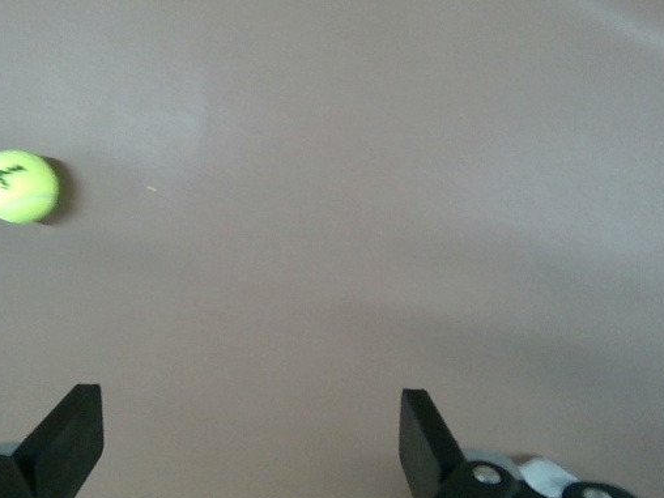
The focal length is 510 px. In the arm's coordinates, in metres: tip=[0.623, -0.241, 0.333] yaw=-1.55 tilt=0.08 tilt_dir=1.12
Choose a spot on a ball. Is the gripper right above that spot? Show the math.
Ball: pixel (16, 186)
Spot straight below the gripper: (299, 270)
Offset right in the image ≈ -0.252 m
Offset up in the image ≈ 0.087 m
Image right, in the arm's axes = (cos(yaw), sin(yaw)) = (cos(-1.55), sin(-1.55)) = (0.021, -1.000)
Image up, in the arm's axes = (-sin(yaw), cos(yaw)) = (1.000, 0.021)
Move = offset right × image right + offset up × image up = -0.252 × (0.021, -1.000) + 0.087 × (1.000, 0.021) = (0.082, 0.254) m
Target = tip + move = (0.623, -0.241) + (0.082, 0.254) = (0.705, 0.013) m
Length of the move = √(0.082² + 0.254²) = 0.267 m
Lined up (within 0.02 m)? 0.267 ≥ 0.02, so no
